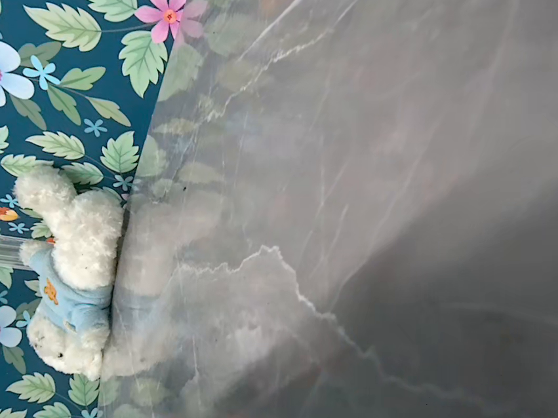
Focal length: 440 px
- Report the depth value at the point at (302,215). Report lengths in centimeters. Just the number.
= 14.3
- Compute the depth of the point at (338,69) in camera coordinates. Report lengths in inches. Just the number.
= 5.5
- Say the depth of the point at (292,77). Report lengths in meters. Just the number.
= 0.167
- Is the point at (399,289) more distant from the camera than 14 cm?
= Nope.
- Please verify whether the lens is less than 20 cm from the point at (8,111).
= Nope.
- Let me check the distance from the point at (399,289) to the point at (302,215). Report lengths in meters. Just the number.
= 0.048
